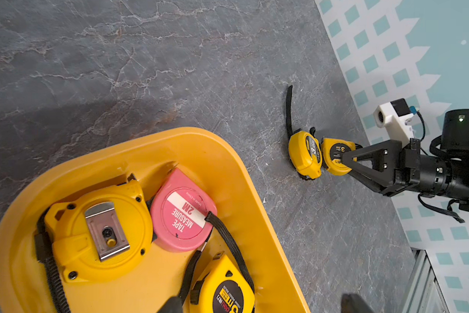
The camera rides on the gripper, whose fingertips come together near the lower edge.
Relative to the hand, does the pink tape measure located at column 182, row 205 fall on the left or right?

left

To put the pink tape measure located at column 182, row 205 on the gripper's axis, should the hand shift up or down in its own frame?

down

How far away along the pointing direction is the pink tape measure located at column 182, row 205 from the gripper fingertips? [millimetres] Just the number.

122

